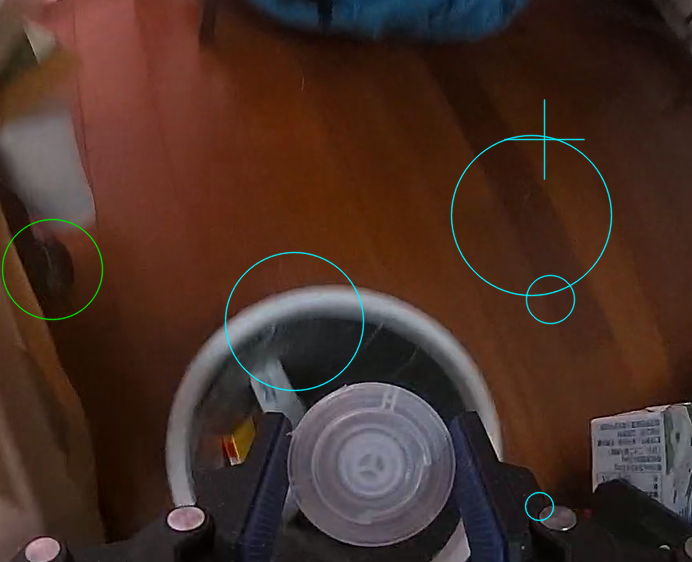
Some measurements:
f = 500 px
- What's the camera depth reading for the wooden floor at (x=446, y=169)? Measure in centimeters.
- Somewhere near 80.1cm.
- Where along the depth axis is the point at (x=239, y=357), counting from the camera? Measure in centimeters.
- Roughly 36.4cm from the viewpoint.
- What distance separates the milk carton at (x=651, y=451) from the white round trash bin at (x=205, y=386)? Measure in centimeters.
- That's roughly 27.6cm.
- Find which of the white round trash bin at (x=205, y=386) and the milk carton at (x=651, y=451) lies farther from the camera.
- Looks like the white round trash bin.
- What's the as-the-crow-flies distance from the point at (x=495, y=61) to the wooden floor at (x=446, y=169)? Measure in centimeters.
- Roughly 35.3cm in a straight line.
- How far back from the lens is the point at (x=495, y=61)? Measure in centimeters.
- Estimated at 94.7cm.
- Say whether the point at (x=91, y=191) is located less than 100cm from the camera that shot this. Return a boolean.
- true
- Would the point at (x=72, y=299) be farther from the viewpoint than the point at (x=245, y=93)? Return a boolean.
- false
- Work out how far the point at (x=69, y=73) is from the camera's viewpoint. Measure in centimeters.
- It's about 39.3cm away.
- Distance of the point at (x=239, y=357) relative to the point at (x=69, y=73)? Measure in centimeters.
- About 32.1cm apart.
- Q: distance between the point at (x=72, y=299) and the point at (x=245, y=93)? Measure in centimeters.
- My estimate is 41.7cm.
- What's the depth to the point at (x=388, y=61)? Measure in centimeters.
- The depth is 85.6cm.
